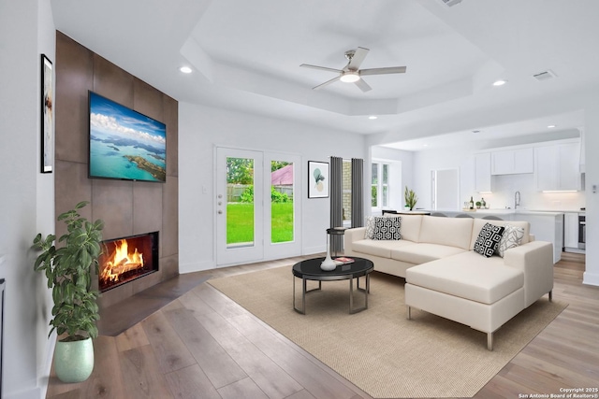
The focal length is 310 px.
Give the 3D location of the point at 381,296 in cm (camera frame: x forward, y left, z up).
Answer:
(361, -95, -113)

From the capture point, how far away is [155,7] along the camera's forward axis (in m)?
2.34

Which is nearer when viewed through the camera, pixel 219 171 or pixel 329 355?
pixel 329 355

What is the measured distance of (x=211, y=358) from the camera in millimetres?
2254

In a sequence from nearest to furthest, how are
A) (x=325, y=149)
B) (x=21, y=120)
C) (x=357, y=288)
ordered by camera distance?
(x=21, y=120) → (x=357, y=288) → (x=325, y=149)

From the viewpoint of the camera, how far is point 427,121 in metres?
5.82

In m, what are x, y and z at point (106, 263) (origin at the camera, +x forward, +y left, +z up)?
(3.42, 2.13, -0.71)

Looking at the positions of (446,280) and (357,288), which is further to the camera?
(357,288)

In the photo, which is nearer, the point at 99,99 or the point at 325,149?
the point at 99,99

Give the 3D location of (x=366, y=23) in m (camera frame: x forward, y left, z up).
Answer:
(2.96, -0.64, 1.67)

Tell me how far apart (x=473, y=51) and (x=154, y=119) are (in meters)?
3.96

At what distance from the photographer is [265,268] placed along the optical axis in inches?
195

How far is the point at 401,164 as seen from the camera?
8.90 metres

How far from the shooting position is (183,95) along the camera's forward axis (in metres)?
4.35

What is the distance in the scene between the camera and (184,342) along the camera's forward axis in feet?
8.18

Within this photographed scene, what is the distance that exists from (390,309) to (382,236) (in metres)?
1.65

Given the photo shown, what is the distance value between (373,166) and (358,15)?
5.97 metres

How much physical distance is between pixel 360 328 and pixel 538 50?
3167 mm

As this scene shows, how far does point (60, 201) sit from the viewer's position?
2.75 meters

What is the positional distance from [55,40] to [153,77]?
1092 millimetres

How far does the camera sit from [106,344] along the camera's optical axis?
246 centimetres

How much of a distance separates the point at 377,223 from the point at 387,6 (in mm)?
3008

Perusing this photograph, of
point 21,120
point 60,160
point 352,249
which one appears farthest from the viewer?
point 352,249
